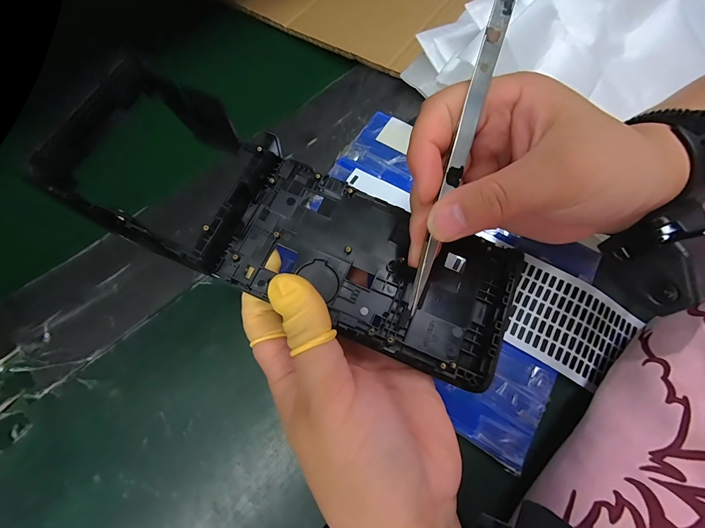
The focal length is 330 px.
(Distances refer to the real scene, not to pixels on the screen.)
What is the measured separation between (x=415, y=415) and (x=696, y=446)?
0.381 ft

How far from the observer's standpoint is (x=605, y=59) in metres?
0.244

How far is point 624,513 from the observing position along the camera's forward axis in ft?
0.433

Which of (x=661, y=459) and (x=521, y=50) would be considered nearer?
(x=661, y=459)

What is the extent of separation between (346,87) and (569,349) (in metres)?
0.278

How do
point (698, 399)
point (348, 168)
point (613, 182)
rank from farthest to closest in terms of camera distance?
point (348, 168) → point (698, 399) → point (613, 182)

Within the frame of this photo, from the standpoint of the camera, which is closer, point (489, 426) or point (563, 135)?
point (563, 135)

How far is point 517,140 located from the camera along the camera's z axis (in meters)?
0.135

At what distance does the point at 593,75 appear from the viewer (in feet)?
0.783

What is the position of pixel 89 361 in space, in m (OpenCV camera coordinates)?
(-0.172, 0.064, 0.214)

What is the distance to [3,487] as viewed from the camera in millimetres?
188

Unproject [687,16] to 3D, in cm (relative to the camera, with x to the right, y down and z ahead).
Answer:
(26.9, -19.9, 26.3)

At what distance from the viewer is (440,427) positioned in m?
0.139

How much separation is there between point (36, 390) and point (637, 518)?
32.1 cm

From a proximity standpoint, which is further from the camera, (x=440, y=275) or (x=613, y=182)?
(x=440, y=275)

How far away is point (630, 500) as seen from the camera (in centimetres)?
13.4

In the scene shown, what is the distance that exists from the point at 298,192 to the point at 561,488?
7.68 inches

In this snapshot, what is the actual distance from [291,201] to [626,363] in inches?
8.16

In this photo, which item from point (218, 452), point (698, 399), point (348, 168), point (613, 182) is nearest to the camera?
point (613, 182)

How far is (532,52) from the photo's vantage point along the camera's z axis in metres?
0.216

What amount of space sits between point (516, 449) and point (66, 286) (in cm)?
31.5

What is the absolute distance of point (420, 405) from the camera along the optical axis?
0.144 metres

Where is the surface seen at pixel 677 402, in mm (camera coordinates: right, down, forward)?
(150, 64, 151)
